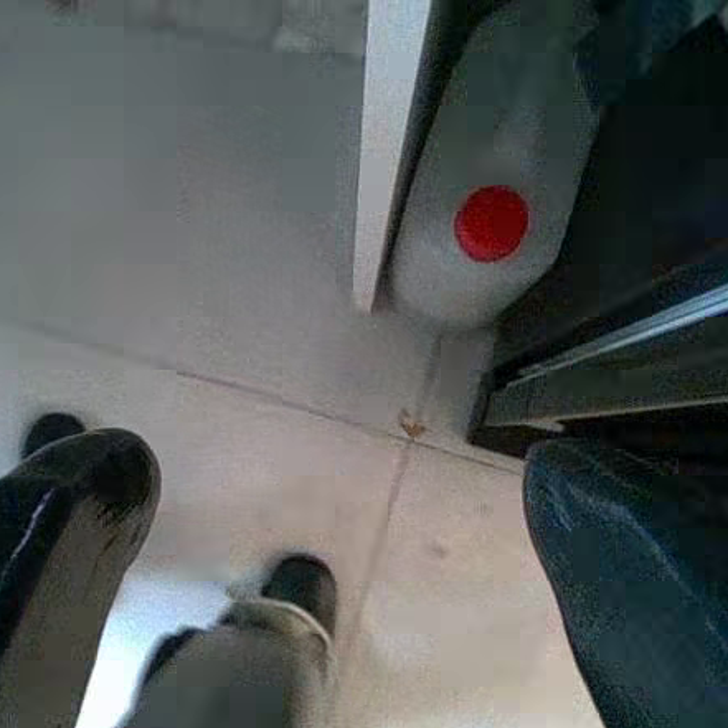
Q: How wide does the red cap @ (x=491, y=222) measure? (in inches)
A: 1.9 in
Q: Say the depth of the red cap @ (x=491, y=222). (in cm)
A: 47.4 cm
